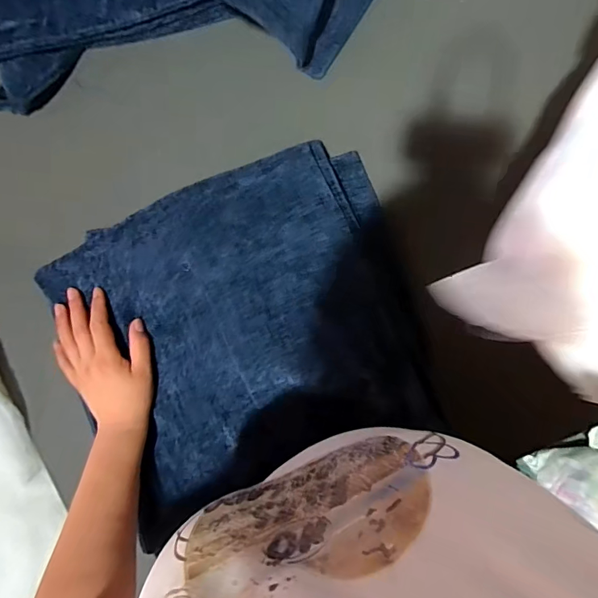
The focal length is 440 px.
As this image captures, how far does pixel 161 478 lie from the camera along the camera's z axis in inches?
20.93

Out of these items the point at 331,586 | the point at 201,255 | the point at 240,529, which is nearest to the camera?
the point at 331,586

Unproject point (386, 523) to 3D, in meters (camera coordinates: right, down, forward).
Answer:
(0.050, 0.128, 0.253)

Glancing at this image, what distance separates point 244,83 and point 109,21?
377mm

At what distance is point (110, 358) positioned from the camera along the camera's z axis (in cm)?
50.4

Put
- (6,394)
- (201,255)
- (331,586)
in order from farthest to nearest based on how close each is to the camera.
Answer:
(6,394), (201,255), (331,586)

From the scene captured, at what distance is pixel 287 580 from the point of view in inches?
9.61

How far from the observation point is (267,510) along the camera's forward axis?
0.303 metres

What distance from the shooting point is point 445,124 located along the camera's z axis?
1.630 feet

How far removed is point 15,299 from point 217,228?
1.091 ft

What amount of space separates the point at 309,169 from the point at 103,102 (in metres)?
0.371

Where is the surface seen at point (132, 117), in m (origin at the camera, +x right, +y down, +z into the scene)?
(-0.265, -0.290, 0.708)

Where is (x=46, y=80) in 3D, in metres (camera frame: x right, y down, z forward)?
(-0.298, -0.258, 0.524)

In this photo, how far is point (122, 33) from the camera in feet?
1.666

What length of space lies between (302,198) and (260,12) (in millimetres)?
178

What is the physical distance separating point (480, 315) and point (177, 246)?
32.4 centimetres

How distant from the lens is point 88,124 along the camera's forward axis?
0.642 m

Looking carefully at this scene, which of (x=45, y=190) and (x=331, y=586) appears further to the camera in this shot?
(x=45, y=190)

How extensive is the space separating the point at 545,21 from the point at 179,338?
55.3cm

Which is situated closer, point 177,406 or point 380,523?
point 380,523

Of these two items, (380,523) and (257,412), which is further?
(257,412)

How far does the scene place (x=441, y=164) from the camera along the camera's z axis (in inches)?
19.73

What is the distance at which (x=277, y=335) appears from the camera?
49.8 cm
